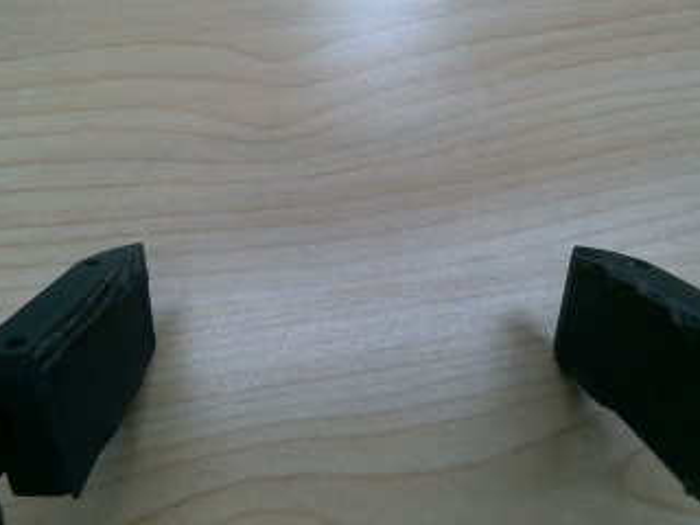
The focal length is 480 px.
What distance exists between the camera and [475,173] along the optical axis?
122 millimetres

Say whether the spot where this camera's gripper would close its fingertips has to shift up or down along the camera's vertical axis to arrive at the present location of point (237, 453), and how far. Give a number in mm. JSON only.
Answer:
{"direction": "down", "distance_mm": 35}

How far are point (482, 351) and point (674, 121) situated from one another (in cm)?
8.7

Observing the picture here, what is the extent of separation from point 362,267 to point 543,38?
94mm

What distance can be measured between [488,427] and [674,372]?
0.130ft

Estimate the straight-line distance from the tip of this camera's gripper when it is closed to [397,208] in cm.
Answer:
1.9

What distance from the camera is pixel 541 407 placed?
0.323 feet

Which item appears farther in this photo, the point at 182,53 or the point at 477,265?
the point at 182,53

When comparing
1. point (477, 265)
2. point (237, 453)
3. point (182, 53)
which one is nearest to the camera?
point (237, 453)

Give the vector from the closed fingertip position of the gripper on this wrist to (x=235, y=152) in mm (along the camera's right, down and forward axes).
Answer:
(-29, -30, 8)

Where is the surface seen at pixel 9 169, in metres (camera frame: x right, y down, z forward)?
(-0.086, -0.024, 0.113)

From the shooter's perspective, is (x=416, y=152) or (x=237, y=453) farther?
(x=416, y=152)

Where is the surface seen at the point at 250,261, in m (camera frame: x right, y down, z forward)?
(-0.023, 0.000, 0.107)

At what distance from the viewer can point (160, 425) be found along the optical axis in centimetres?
9.1

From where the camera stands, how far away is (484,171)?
122 mm

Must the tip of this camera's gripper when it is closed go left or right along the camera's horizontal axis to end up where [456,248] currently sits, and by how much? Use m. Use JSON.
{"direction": "right", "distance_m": 0.025}

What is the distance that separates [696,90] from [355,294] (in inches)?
4.48

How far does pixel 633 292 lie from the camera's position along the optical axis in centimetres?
7.0

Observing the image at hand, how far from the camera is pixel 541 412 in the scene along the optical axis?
9.8 cm

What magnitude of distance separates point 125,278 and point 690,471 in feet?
0.277

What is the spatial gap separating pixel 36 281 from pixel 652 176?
0.151m

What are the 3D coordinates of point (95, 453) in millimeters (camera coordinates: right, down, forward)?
(-39, 29, 69)

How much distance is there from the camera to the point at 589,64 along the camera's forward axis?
0.465 feet

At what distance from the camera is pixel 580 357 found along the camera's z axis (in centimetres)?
8.8

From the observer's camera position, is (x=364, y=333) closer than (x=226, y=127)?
Yes

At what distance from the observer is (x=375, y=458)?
0.092 m

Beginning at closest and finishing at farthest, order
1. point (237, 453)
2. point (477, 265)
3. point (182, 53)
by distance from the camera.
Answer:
point (237, 453)
point (477, 265)
point (182, 53)
